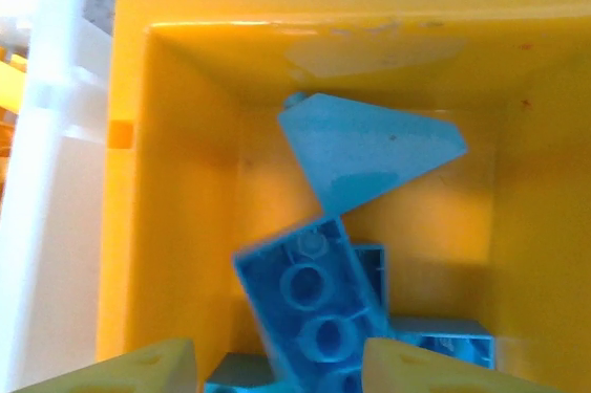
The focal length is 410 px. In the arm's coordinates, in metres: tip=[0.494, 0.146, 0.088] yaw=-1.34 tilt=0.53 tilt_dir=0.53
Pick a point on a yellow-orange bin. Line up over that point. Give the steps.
Yellow-orange bin: at (177, 138)
Where the gripper would land: (299, 318)
Error right in the picture ≈ -0.029 m
Error up in the picture ≈ 0.054 m
Picture right, in the arm's axes = (cos(yaw), sin(yaw)) = (cos(-1.34), sin(-1.34)) = (0.229, -0.973)
Picture up, in the arm's axes = (-sin(yaw), cos(yaw)) = (0.973, 0.229)
Move = error right × picture right + error up × picture up = -0.029 × (0.229, -0.973) + 0.054 × (0.973, 0.229) = (0.046, 0.041) m
Target = tip + move = (0.494, 0.146) + (0.046, 0.041) = (0.540, 0.187) m
Distance to move = √(0.046² + 0.041²) = 0.062 m
Lined up to begin with (within 0.02 m)? 0.062 ≥ 0.02, so no
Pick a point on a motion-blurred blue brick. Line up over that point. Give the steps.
Motion-blurred blue brick: at (318, 339)
Where the gripper would land: (299, 318)
Error right in the picture ≈ 0.006 m
Error up in the picture ≈ -0.006 m
Picture right, in the arm's axes = (cos(yaw), sin(yaw)) = (cos(-1.34), sin(-1.34)) = (0.229, -0.973)
Picture up, in the arm's axes = (-sin(yaw), cos(yaw)) = (0.973, 0.229)
Move = error right × picture right + error up × picture up = 0.006 × (0.229, -0.973) + (-0.006) × (0.973, 0.229) = (-0.004, -0.007) m
Target = tip + move = (0.494, 0.146) + (-0.004, -0.007) = (0.490, 0.139) m
Distance to move = √((-0.004)² + (-0.007)²) = 0.008 m
Lined up to begin with (within 0.02 m)? 0.008 < 0.02, so yes
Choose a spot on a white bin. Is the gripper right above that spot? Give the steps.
White bin: at (51, 191)
Where the gripper would land: (299, 318)
Error right in the picture ≈ -0.059 m
Error up in the picture ≈ 0.039 m
Picture right, in the arm's axes = (cos(yaw), sin(yaw)) = (cos(-1.34), sin(-1.34)) = (0.229, -0.973)
Picture up, in the arm's axes = (-sin(yaw), cos(yaw)) = (0.973, 0.229)
Move = error right × picture right + error up × picture up = -0.059 × (0.229, -0.973) + 0.039 × (0.973, 0.229) = (0.024, 0.066) m
Target = tip + move = (0.494, 0.146) + (0.024, 0.066) = (0.518, 0.212) m
Distance to move = √(0.024² + 0.066²) = 0.070 m
Lined up (within 0.02 m)? 0.070 ≥ 0.02, so no
